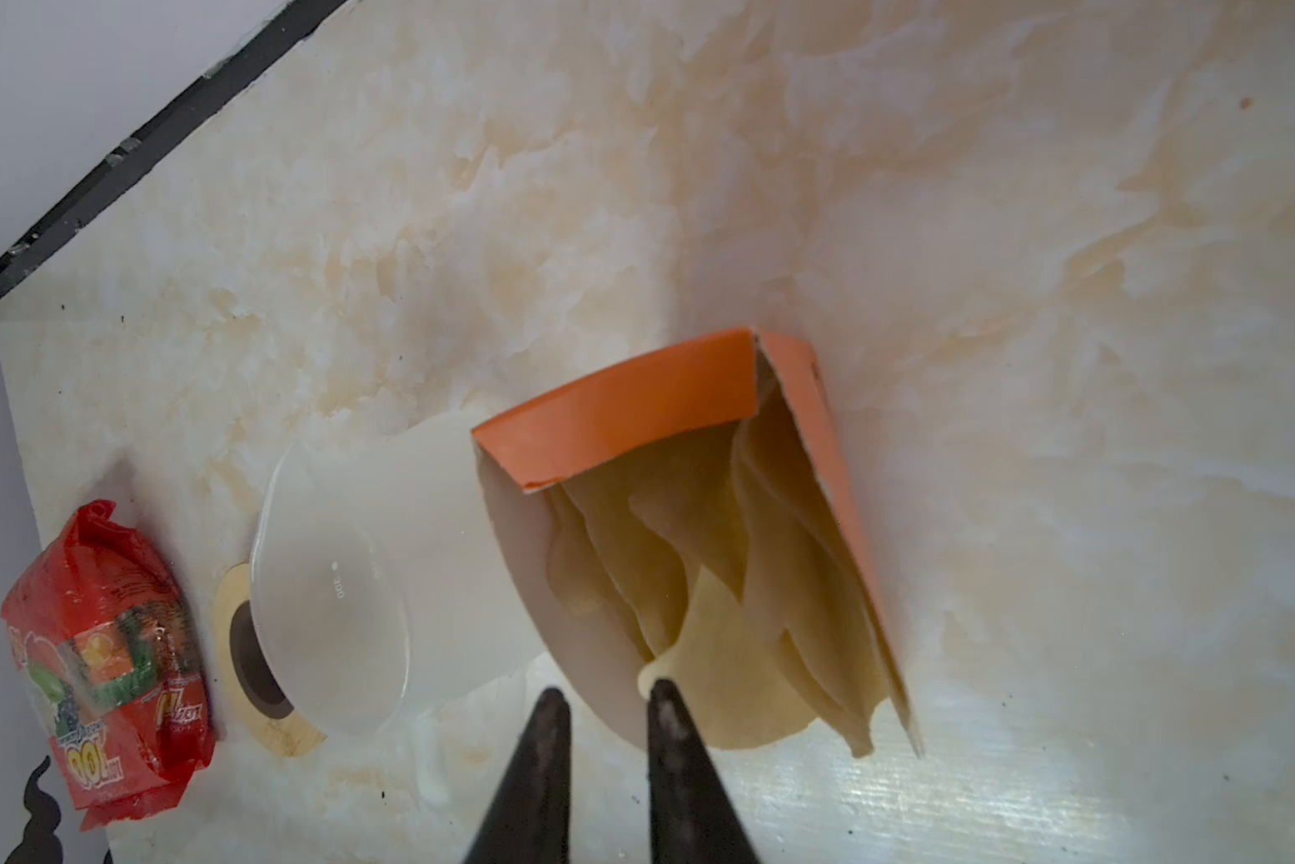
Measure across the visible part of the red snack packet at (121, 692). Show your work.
Real size: about 17.5 cm
Edge pixels: (62, 531), (165, 809)
Apparent size = sqrt((165 - 62)^2 + (809 - 531)^2) = 296 px
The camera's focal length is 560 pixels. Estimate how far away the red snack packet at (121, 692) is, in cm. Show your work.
Distance from the camera = focal length * real size / apparent size = 560 * 17.5 / 296 = 33.1 cm
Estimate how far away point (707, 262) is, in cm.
19.5
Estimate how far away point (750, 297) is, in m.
0.189
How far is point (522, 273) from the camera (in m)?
0.231
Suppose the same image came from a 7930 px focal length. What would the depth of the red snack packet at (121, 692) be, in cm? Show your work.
Distance from the camera = focal length * real size / apparent size = 7930 * 17.5 / 296 = 468.8 cm
